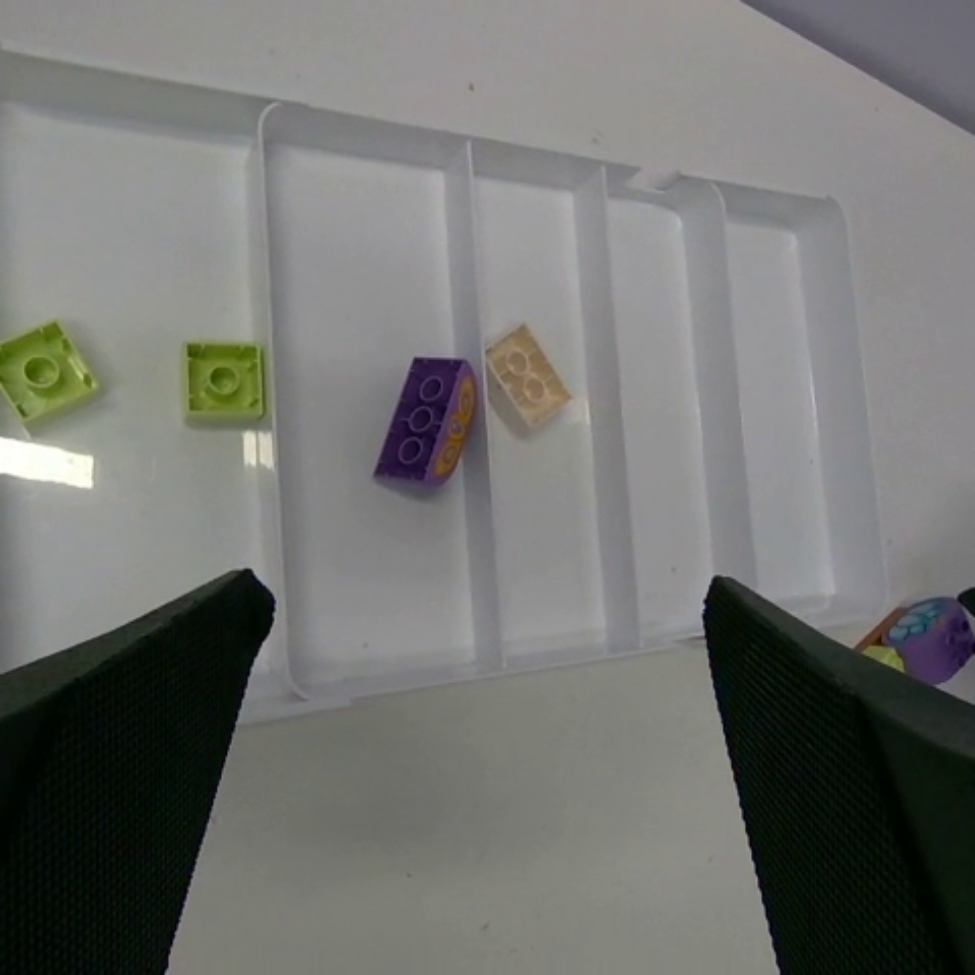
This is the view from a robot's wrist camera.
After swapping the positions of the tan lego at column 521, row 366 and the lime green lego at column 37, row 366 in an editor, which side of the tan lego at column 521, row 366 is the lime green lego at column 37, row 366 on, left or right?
right
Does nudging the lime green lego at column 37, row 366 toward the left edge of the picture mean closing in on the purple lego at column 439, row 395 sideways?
no
